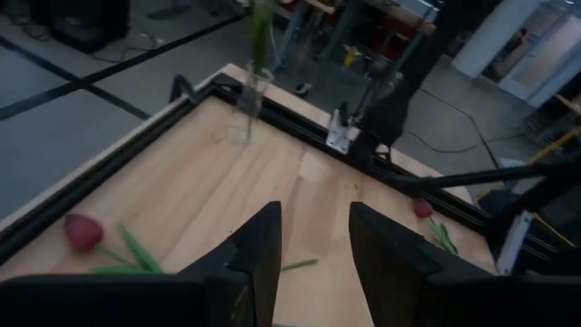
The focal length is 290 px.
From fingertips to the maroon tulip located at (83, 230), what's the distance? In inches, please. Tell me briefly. About 13 inches straight-line.
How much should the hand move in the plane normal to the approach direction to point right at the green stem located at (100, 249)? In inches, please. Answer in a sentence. The gripper should go 9 inches left and 6 inches down.
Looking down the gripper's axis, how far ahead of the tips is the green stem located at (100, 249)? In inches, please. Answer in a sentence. I'd say 7 inches.
